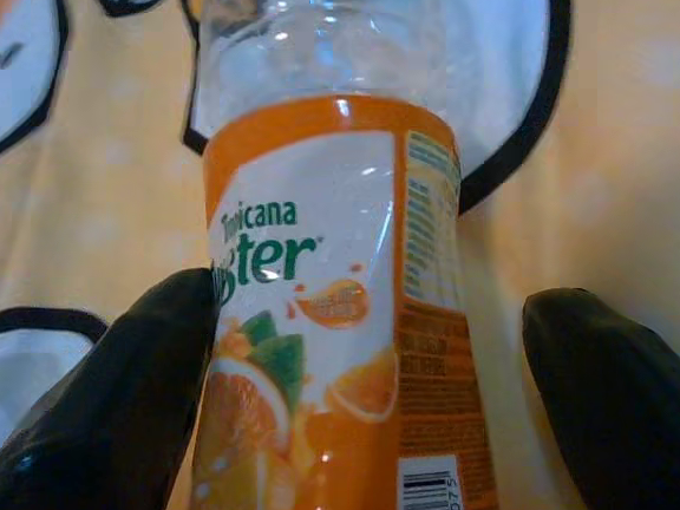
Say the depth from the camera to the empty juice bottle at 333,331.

7.4 cm.

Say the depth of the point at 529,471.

9.2 cm.

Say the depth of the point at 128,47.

16.9 cm.

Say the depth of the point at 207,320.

8.7 cm.

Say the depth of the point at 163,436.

7.4 cm.

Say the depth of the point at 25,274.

13.9 cm.

